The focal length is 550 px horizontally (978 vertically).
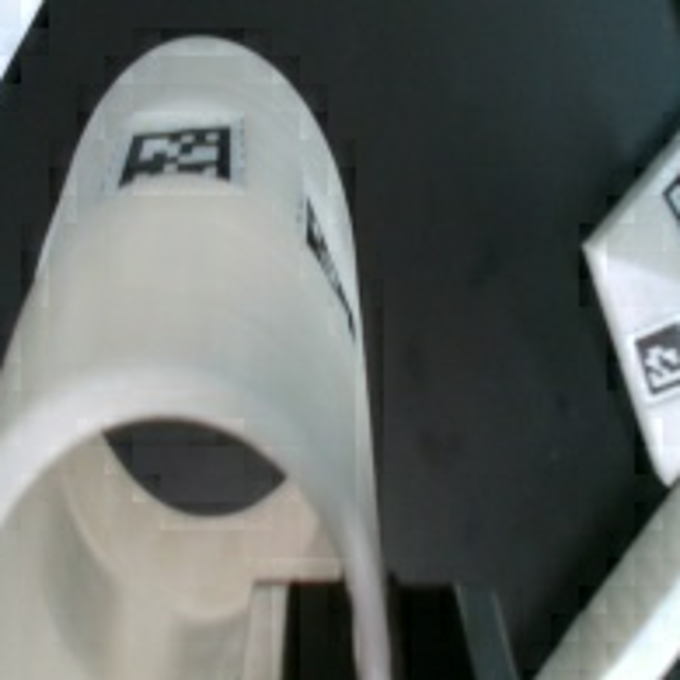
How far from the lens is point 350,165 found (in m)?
0.256

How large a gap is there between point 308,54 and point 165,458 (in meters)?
0.131

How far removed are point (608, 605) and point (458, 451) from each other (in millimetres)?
91

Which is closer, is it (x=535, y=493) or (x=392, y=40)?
(x=392, y=40)

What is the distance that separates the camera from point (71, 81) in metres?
0.243

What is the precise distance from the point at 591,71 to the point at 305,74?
132mm

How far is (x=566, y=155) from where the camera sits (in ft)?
0.859

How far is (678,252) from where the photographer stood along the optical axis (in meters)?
0.252

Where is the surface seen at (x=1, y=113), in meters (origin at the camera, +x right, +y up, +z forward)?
(-0.150, 0.057, 0.243)

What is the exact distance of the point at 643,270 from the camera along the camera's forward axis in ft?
0.842

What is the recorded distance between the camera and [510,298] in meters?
0.271

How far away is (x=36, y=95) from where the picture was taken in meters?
0.243

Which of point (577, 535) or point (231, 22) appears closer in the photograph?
point (231, 22)

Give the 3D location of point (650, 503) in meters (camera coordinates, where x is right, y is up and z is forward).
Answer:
(0.163, -0.049, 0.294)

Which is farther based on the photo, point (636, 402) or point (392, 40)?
point (636, 402)

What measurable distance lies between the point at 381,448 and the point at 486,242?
0.252ft

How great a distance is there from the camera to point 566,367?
279 millimetres

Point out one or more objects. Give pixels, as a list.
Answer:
- shade [200, 434]
